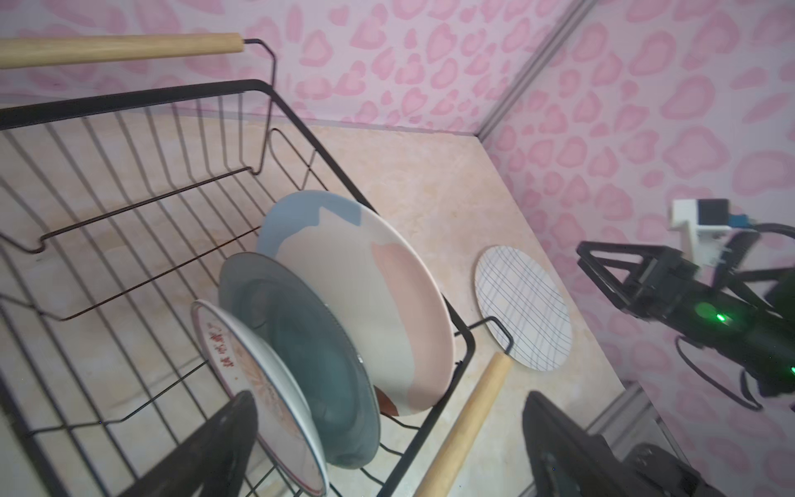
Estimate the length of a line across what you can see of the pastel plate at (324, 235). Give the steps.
True size ~ 22.6 cm
Edges: (291, 194), (444, 391)
Apparent size = sqrt((444 - 291)**2 + (391 - 194)**2) = 249 px
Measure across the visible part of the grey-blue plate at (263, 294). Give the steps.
True size ~ 19.7 cm
Edges: (237, 254), (375, 453)
Apparent size = sqrt((375 - 237)**2 + (453 - 254)**2) = 242 px
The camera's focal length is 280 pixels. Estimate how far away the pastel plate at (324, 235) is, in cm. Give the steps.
Depth = focal length * true size / apparent size = 280 * 22.6 / 249 = 25.4 cm
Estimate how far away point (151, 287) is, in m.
0.347
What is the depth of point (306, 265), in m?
0.292
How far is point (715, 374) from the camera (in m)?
0.538
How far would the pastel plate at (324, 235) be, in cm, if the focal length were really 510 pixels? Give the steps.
Depth = focal length * true size / apparent size = 510 * 22.6 / 249 = 46.3 cm
